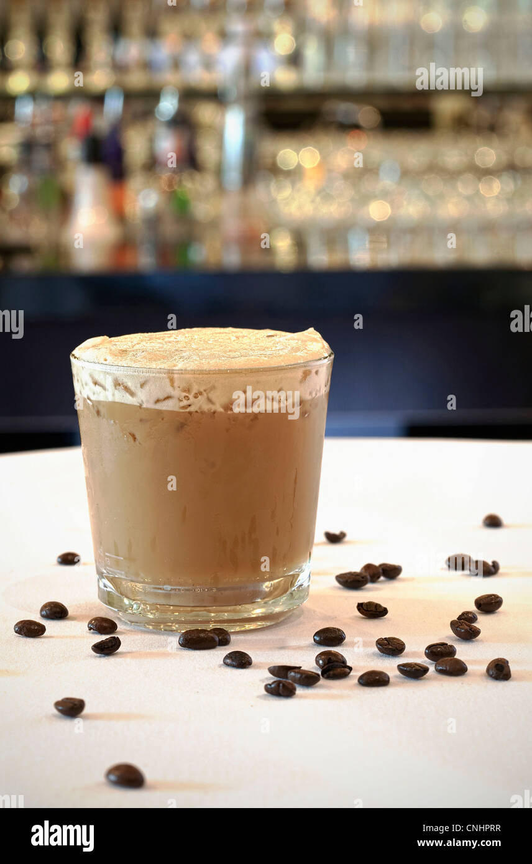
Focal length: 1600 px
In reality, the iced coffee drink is 7.6 centimetres wide.
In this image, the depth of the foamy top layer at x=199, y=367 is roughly 50.8 centimetres.
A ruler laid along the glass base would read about 6.7 centimetres.
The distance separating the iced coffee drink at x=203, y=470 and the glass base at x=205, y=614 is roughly 4.8 centimetres.
